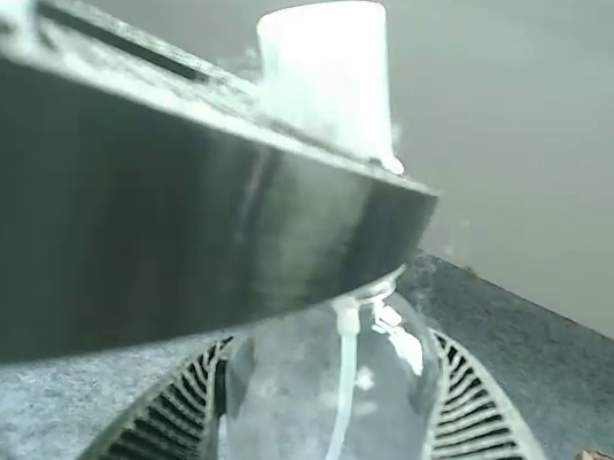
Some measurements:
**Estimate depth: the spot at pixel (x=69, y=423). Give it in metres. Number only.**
0.238

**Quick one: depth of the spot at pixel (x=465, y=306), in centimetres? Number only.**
42.0

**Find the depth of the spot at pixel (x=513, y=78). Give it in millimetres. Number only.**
406

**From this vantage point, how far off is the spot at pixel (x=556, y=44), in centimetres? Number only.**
38.7

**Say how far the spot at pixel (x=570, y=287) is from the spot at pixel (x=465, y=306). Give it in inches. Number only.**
4.0

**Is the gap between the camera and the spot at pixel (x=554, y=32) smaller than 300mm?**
no

